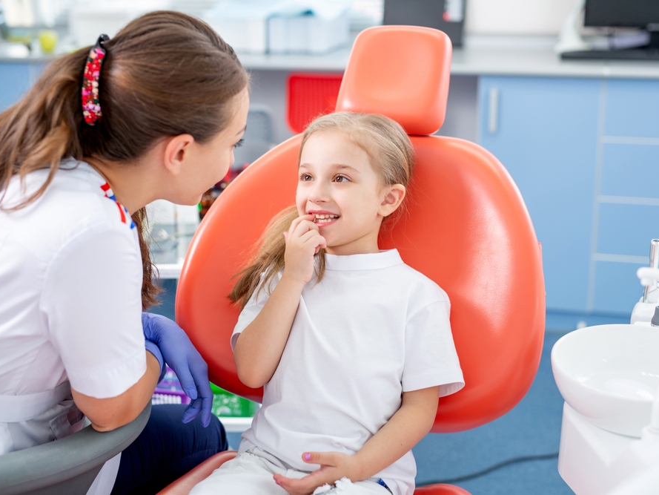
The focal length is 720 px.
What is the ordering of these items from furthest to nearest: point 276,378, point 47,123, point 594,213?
point 594,213 → point 276,378 → point 47,123

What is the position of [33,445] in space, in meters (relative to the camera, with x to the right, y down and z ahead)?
(-0.40, 0.27, 0.97)

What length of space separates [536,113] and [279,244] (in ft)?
5.18

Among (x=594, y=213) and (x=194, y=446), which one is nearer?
(x=194, y=446)

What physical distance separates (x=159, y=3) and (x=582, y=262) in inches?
86.5

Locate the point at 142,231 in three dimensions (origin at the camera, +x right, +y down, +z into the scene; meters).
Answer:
(-0.31, -0.03, 1.18)

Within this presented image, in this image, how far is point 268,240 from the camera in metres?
1.25

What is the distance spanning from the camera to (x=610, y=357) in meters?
1.05

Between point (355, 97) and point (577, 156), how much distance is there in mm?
1454

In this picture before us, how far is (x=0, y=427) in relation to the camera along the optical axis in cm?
93

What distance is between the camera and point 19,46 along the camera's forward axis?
3157 millimetres

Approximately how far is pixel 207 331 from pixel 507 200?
0.56m

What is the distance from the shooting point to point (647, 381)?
1.01m

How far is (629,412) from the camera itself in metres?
0.88

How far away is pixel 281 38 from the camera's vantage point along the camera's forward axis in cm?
283

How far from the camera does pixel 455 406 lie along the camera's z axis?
1.16 metres

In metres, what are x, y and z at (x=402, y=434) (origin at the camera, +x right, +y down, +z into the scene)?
(0.11, 0.28, 1.08)

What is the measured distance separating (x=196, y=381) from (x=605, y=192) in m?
1.84

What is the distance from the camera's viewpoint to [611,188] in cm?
253

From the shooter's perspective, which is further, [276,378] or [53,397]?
[276,378]

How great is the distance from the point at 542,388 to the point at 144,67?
73.9 inches

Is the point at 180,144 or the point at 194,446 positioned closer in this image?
the point at 180,144

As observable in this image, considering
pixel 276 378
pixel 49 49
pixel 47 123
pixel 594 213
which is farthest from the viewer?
pixel 49 49
